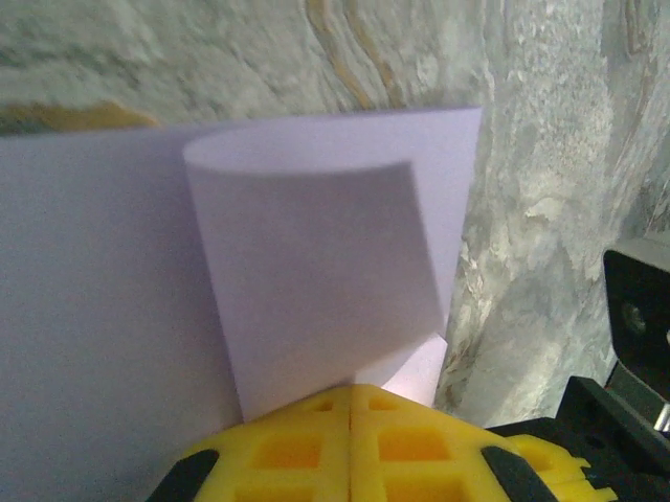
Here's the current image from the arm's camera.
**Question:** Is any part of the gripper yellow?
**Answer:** Yes, its fingers are yellow.

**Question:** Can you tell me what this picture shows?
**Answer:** A yellow gripper is over a pale purple sheet of paper that is curled over on itself, lying on a grey stone-patterned surface.

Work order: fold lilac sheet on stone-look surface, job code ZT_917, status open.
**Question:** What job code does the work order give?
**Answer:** ZT_917

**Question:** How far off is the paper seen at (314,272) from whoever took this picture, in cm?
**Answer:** 7.3 centimeters

